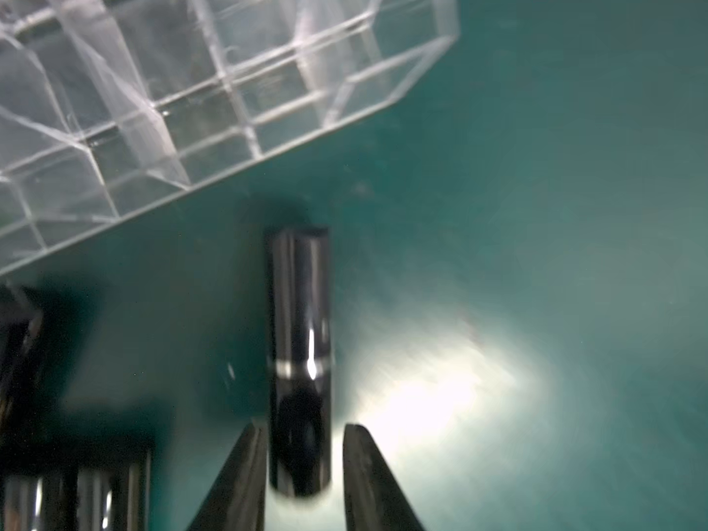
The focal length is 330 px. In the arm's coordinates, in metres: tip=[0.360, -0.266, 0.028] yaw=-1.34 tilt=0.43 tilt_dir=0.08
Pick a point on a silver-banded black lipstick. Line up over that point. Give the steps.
Silver-banded black lipstick: pixel (297, 247)
Going straight down, the gripper lands at: (306, 444)
Offset right in the picture ~ -0.003 m
Offset up in the picture ~ 0.053 m
Picture right, in the arm's axes = (cos(yaw), sin(yaw)) = (cos(-1.34), sin(-1.34)) = (0.229, -0.973)
Picture up, in the arm's axes = (-sin(yaw), cos(yaw)) = (0.973, 0.229)
Move = offset right * picture right + offset up * picture up = -0.003 * (0.229, -0.973) + 0.053 * (0.973, 0.229) = (0.051, 0.015) m
New position = tip + move = (0.360, -0.266) + (0.051, 0.015) = (0.411, -0.251) m
Distance to move = sqrt(0.051**2 + 0.015**2) = 0.053 m
Already lined up (within 0.02 m)? 0.053 >= 0.02, so no
